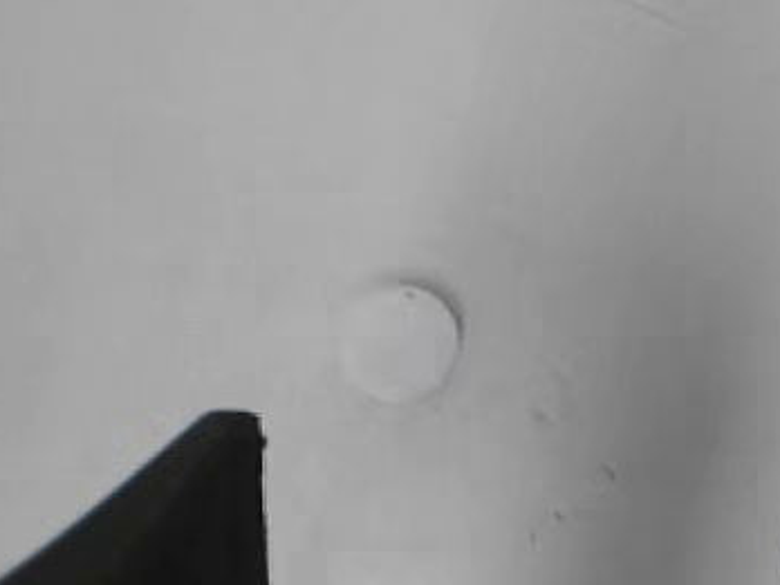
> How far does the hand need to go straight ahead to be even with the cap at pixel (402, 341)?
0.219 meters.
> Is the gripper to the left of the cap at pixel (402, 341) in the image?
No.
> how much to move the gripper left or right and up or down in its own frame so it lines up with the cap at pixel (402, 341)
Left by 0.040 meters; down by 0.101 meters.
